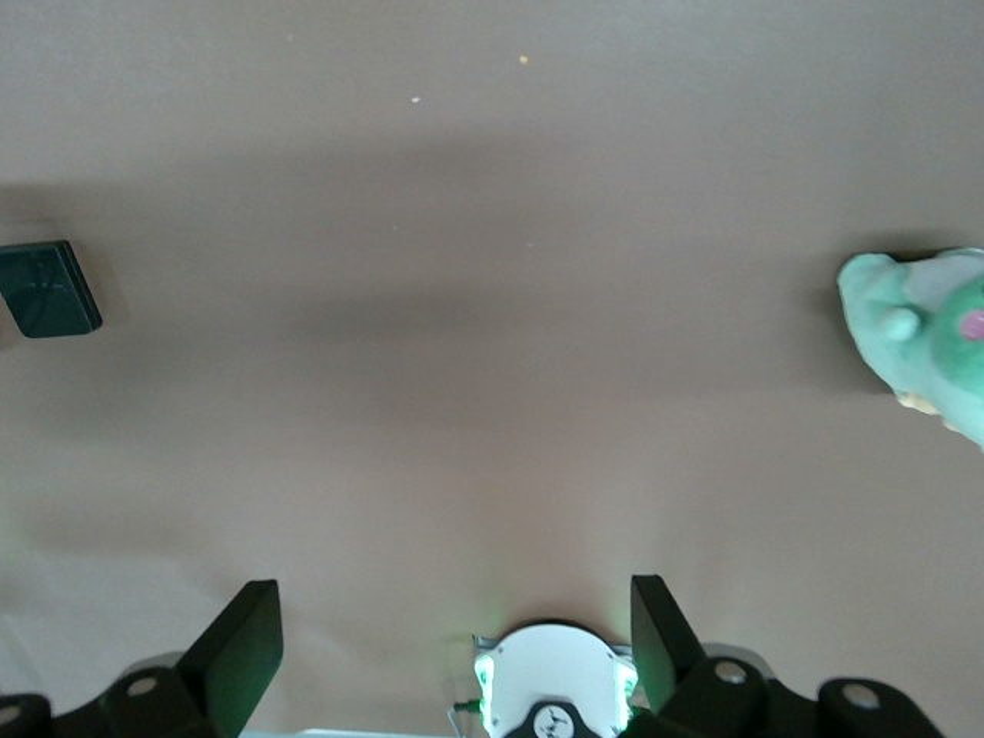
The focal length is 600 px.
The up/down move of the end effector in its own frame that lines it up with the toy at (914, 314) is 2.8 inches up.
In the pointing direction, the distance still to close between the jaws and the toy at (914, 314) is 8.8 inches.
For alignment with the toy at (914, 314), the direction of travel is right.
